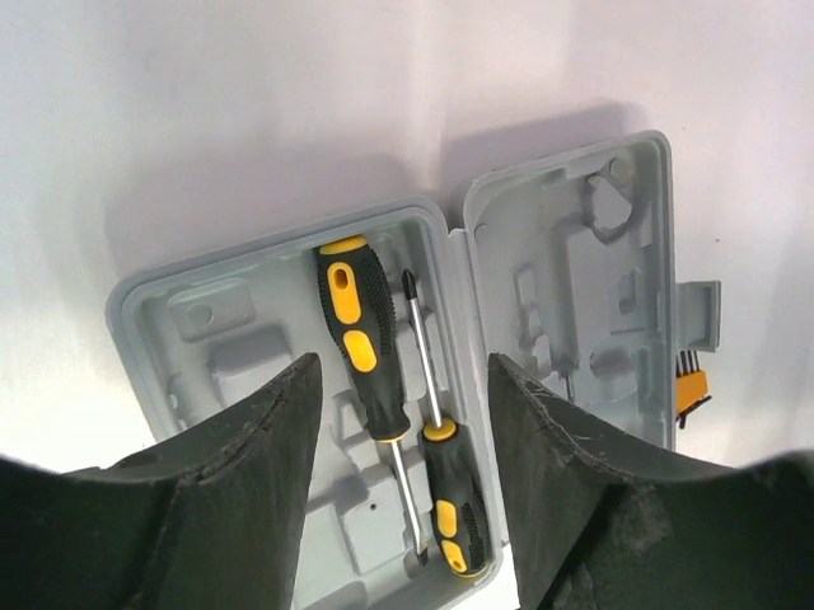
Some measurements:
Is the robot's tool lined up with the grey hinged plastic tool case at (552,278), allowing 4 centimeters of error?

No.

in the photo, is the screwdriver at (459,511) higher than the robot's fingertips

No.

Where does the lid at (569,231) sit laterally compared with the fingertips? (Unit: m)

0.078 meters right.

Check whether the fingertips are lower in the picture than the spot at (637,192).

Yes.

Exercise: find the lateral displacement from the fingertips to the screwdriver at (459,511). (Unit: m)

0.025 meters right.

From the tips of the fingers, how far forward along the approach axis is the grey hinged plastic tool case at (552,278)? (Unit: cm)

Approx. 8.4 centimeters.

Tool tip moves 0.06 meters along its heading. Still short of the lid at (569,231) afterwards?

Yes.

